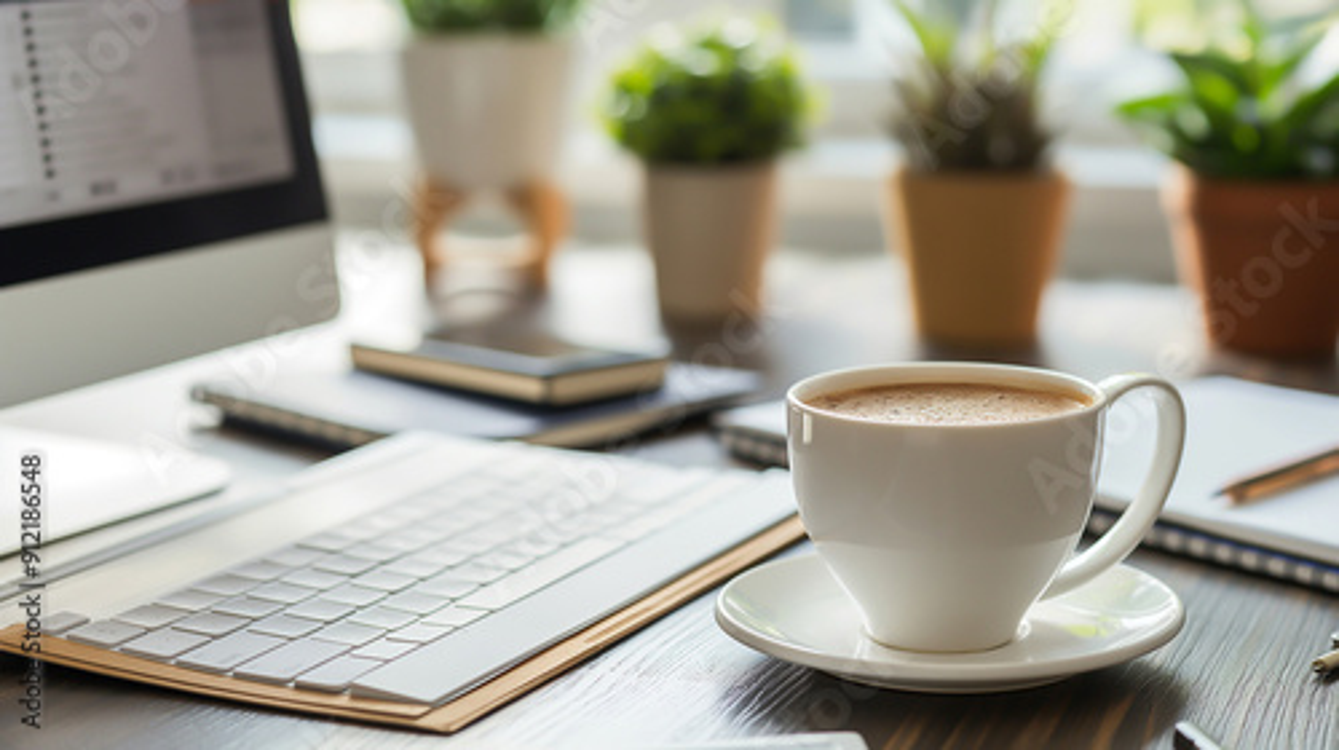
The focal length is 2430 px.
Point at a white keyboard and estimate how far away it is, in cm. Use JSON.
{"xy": [448, 571], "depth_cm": 85.7}
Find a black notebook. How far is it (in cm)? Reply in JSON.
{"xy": [461, 411], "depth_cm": 107.3}
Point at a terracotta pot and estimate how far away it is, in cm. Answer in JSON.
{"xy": [978, 253], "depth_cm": 124.4}
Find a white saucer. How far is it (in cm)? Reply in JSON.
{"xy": [1032, 657], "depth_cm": 76.8}
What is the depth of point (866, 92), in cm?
172.8
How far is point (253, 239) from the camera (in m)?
1.031
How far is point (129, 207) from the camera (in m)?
0.973
